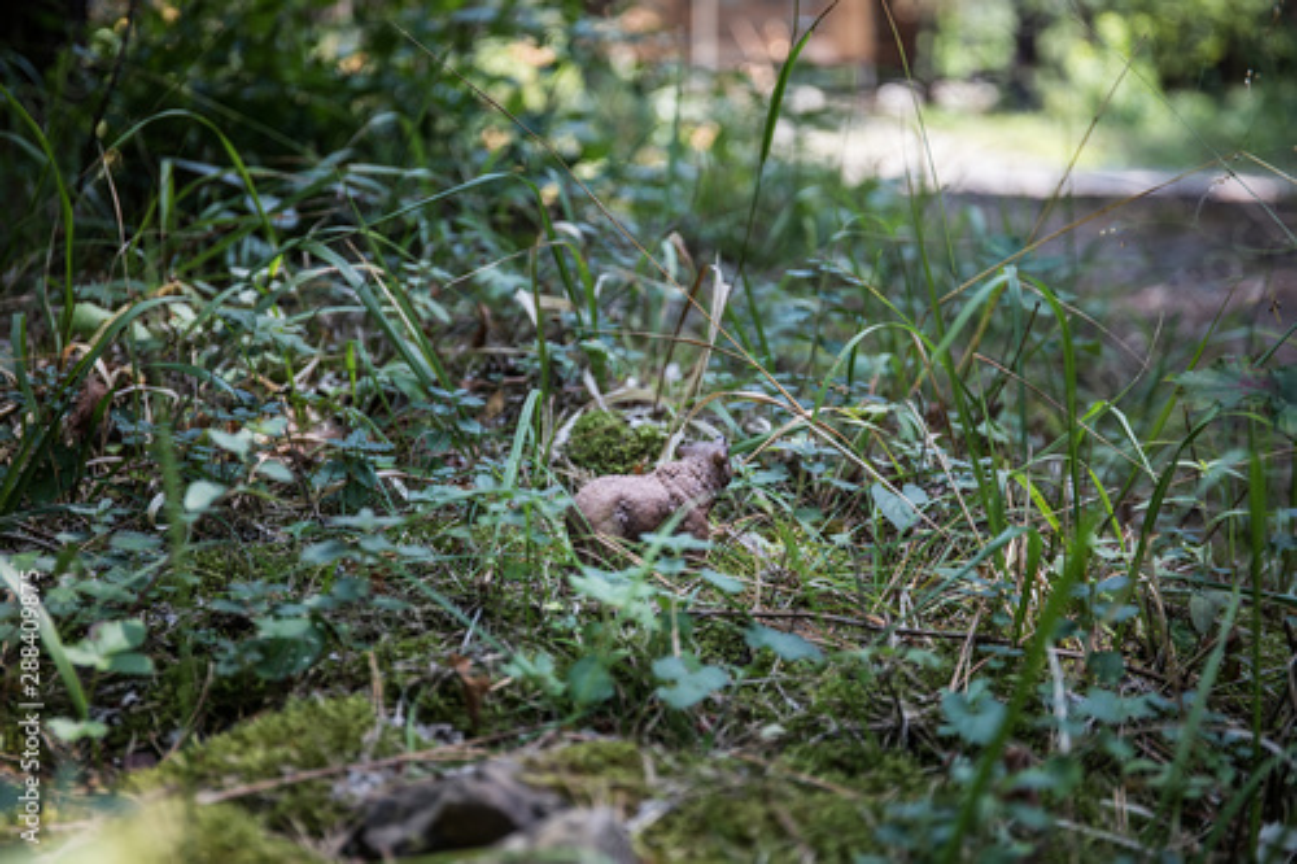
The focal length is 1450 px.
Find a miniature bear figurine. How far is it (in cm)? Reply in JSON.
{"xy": [657, 494], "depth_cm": 81.6}
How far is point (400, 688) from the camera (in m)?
0.701
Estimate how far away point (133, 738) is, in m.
0.676
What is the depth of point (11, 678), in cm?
69.0
